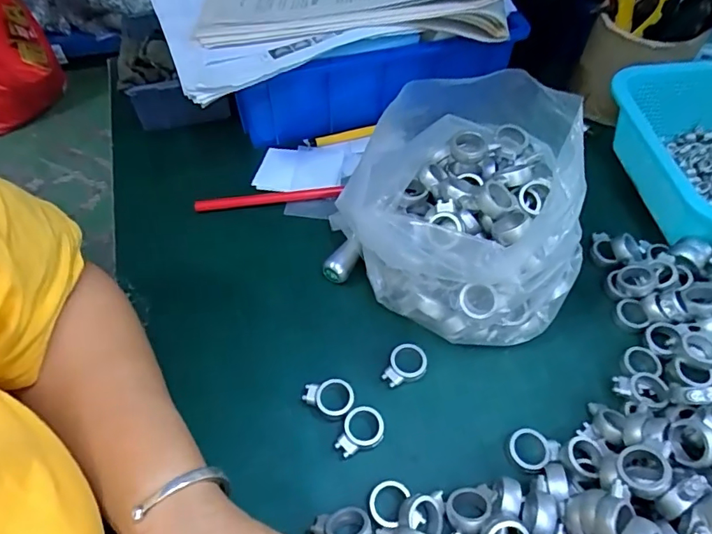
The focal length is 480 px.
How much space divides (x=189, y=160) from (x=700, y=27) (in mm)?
475

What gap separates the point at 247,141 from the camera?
0.484m

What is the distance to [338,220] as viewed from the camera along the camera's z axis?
399 millimetres

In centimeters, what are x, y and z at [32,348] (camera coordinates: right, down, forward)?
(-16.2, 4.1, 24.1)

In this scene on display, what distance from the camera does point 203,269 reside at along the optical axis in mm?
401

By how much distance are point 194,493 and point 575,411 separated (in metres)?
0.246

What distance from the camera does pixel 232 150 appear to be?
1.577 feet

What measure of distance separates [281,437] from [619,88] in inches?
15.74

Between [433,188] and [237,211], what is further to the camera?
[237,211]

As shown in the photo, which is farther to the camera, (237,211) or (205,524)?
(237,211)

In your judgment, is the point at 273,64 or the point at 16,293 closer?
the point at 16,293

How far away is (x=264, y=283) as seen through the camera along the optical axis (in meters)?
0.393

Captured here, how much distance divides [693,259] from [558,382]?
0.477 feet

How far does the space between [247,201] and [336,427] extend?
218 mm

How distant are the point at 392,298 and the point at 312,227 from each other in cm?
10.4

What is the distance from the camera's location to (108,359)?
0.262 meters

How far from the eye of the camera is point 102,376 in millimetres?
254

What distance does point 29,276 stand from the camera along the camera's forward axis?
8.69 inches

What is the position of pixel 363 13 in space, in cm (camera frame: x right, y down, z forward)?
(0.6, -21.8, 41.4)

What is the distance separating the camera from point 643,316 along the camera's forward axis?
36.2 cm

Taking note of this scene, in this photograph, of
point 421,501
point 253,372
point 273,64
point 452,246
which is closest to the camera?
point 421,501

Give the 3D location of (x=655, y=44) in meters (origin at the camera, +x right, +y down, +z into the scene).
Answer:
(0.265, -0.197, 0.427)

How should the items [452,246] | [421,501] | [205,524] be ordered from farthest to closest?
[452,246] → [421,501] → [205,524]
